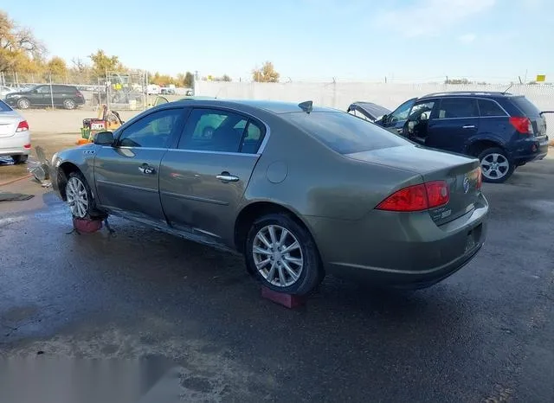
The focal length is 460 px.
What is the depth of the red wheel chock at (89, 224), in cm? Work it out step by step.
Endpoints: (72, 224), (101, 227)
Physical size: about 34.4 cm
Size in pixels = sqrt((101 - 72)^2 + (227 - 224)^2) = 29 px
Distance = focal length * physical size / size in pixels = 460 * 34.4 / 29 = 545.7 cm
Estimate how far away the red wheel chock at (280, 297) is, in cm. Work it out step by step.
Endpoints: (261, 293), (304, 304)
Physical size: about 35.3 cm
Size in pixels = sqrt((304 - 261)^2 + (304 - 293)^2) = 44 px
Distance = focal length * physical size / size in pixels = 460 * 35.3 / 44 = 369.0 cm
